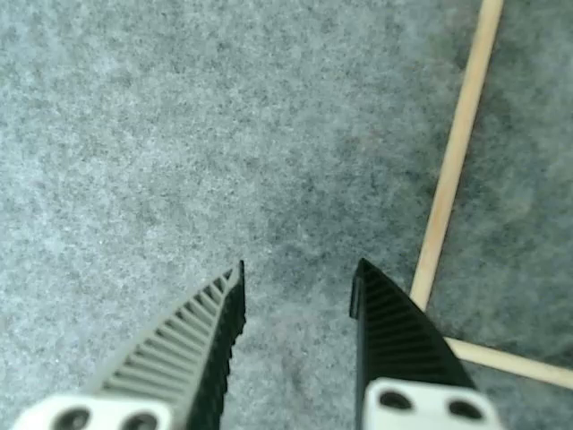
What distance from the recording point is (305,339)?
128 millimetres

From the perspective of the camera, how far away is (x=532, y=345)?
0.397 ft

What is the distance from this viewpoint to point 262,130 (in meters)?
0.119

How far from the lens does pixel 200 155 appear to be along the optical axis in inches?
4.80

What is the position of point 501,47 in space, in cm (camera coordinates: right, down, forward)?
(5.9, -4.3, 10.8)

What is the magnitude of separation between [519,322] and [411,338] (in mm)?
54

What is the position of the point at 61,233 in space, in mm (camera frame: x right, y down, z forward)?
(-70, 7, 132)

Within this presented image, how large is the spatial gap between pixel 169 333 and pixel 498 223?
0.094 m

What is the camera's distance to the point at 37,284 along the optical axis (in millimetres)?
136

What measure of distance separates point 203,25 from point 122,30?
0.96 inches

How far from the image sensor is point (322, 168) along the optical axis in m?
0.119

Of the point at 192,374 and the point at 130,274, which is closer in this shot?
the point at 192,374

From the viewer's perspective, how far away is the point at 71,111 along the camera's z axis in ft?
0.409

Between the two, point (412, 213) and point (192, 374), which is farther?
point (412, 213)

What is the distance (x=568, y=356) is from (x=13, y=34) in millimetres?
192

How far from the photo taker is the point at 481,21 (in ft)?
0.351

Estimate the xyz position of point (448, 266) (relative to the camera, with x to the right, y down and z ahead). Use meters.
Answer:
(0.050, 0.016, 0.120)

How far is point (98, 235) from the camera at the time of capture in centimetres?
13.0

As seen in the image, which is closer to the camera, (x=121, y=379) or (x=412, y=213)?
(x=121, y=379)

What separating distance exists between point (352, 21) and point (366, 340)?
8.3 cm
